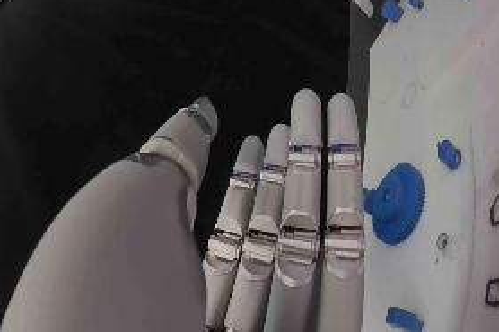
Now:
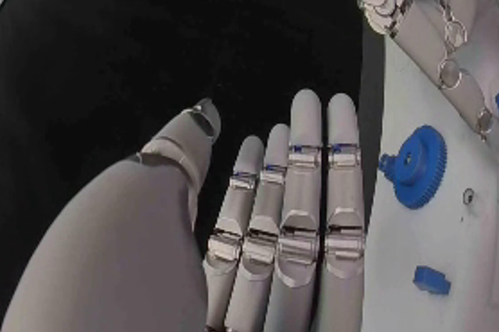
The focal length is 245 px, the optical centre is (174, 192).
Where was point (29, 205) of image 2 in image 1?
[15, 219]
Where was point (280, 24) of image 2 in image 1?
[269, 48]
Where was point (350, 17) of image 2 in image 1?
[338, 43]
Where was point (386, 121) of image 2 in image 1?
[367, 154]
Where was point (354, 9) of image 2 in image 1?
[341, 36]
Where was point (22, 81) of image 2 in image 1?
[12, 93]
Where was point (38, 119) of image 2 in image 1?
[26, 132]
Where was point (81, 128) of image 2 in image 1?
[69, 144]
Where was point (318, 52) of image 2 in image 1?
[305, 77]
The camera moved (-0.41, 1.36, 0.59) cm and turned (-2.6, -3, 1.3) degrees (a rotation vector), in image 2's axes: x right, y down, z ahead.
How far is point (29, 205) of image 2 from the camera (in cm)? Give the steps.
Match in image 1: (15, 219)
Lens distortion: too large to triangulate
Depth ≈ 63.0 cm
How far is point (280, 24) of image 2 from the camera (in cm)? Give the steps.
Match in image 1: (269, 48)
Lens distortion: too large to triangulate
Depth ≈ 59.4 cm
